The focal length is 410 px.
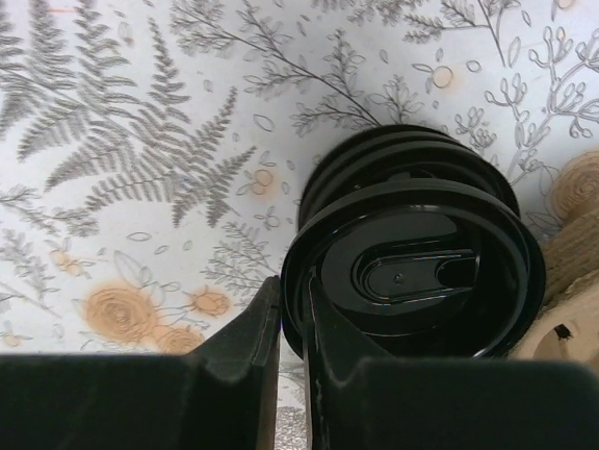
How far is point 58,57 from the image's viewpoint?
0.589 ft

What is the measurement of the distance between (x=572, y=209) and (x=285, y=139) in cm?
15.1

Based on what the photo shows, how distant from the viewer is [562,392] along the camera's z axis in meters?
0.032

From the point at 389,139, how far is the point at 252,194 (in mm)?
73

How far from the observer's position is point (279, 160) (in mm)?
199

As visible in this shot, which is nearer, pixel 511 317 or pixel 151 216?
pixel 511 317

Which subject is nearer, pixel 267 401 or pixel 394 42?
pixel 267 401

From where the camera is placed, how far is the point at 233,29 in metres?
0.174

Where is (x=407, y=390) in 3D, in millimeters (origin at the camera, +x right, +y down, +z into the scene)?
(9, 13, 32)

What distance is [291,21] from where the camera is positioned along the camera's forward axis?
173mm

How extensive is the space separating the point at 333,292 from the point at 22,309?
0.199 metres

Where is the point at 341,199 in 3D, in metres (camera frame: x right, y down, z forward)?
(0.014, -0.008, 0.136)

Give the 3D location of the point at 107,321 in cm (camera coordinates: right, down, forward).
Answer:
(-11.6, 5.8, 24.4)

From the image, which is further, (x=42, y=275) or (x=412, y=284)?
(x=42, y=275)

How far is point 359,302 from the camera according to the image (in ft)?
0.538

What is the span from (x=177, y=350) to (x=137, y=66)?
0.166 m

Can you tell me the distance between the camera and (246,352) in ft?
0.263

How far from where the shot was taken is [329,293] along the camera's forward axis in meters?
0.159

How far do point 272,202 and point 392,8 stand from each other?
0.102m

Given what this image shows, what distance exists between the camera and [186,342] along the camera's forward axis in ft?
0.823

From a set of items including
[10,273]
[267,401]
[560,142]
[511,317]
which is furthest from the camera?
[10,273]

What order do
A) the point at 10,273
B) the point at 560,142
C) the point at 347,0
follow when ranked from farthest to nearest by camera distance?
the point at 10,273, the point at 560,142, the point at 347,0
